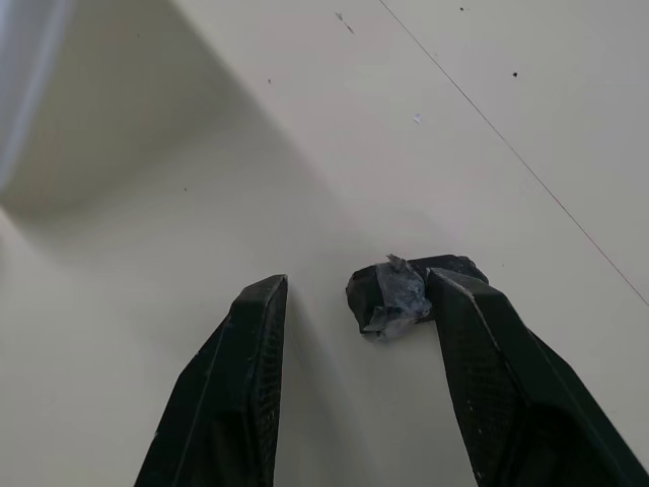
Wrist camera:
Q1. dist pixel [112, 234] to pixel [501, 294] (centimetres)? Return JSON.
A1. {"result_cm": 9.7}

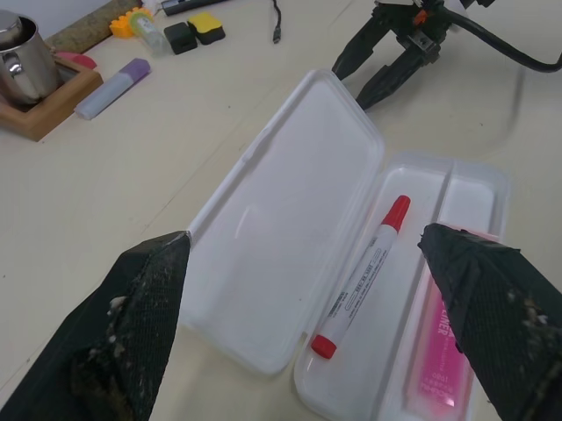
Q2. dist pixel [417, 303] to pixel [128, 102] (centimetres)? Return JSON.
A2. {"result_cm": 40.0}

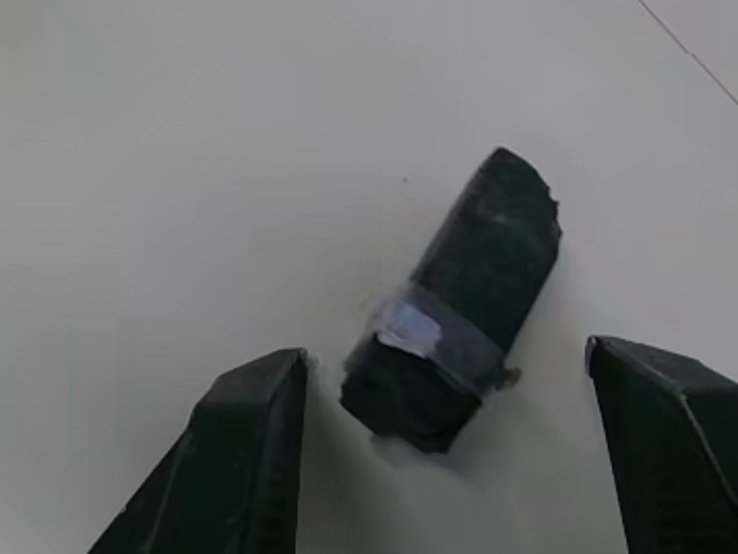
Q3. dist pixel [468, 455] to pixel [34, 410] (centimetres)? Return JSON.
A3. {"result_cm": 5.4}

